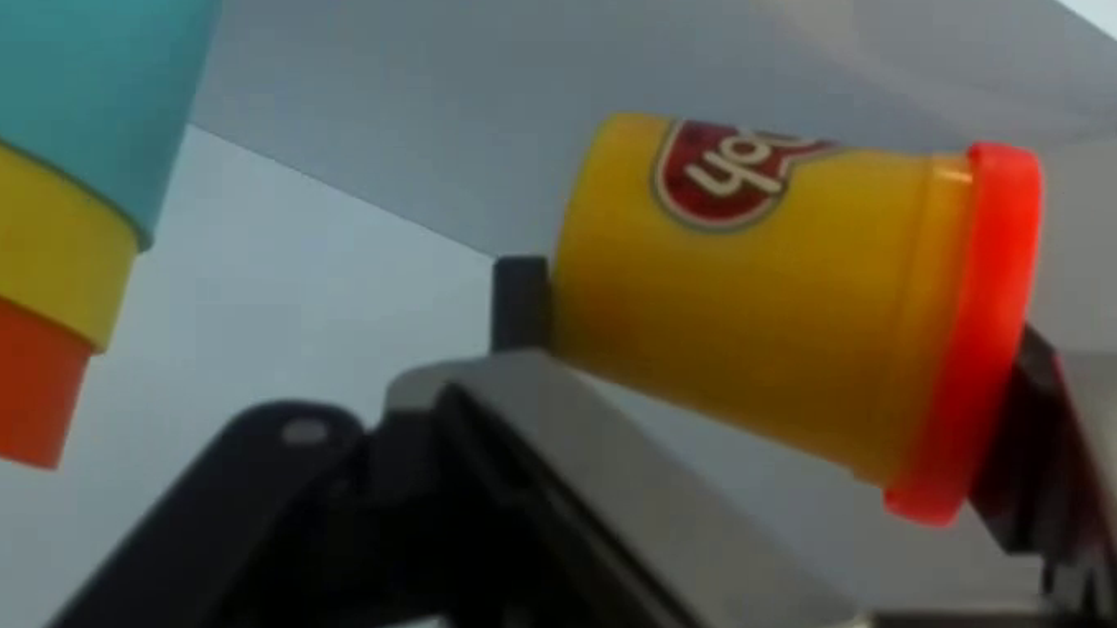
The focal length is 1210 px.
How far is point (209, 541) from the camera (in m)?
0.094
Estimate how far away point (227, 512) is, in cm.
9.8
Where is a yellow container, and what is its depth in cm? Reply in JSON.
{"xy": [742, 291], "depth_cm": 14.5}
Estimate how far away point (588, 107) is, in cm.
30.5
